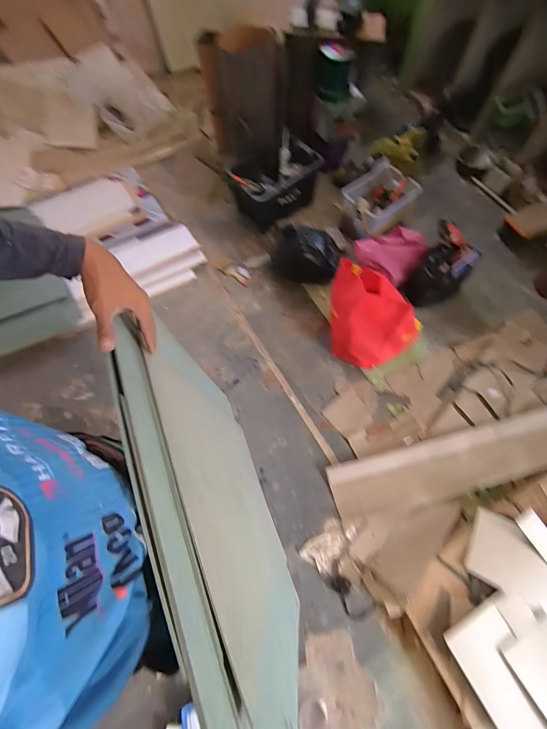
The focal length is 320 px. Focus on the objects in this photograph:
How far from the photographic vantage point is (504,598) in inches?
40.43

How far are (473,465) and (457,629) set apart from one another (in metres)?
0.536

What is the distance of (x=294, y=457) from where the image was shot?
4.281 feet

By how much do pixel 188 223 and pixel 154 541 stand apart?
1.652 meters

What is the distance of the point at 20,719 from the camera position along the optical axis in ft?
0.703

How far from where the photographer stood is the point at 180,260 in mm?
1624

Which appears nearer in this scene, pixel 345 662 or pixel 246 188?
pixel 345 662

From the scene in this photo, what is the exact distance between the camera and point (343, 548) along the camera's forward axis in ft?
3.853

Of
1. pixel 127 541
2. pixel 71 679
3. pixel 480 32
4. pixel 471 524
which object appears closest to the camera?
pixel 71 679

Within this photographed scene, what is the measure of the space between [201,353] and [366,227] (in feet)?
3.309

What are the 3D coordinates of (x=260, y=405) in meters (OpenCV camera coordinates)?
(-0.057, 0.176, 1.385)

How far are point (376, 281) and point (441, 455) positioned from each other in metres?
0.722

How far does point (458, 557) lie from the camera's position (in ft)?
3.728

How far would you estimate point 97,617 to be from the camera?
280 mm

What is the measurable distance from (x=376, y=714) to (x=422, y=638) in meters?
0.261

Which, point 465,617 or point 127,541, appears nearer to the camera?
point 127,541

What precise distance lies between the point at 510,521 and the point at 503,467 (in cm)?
19.2

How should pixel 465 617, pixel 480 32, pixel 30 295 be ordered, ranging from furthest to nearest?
pixel 480 32
pixel 30 295
pixel 465 617

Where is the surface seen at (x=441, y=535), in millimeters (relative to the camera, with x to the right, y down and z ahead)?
(594, 605, 1146)

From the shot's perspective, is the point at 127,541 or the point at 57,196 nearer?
the point at 127,541

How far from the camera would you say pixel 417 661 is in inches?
41.32

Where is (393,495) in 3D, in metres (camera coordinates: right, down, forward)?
(0.449, 0.490, 1.213)

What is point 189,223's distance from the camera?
1691mm
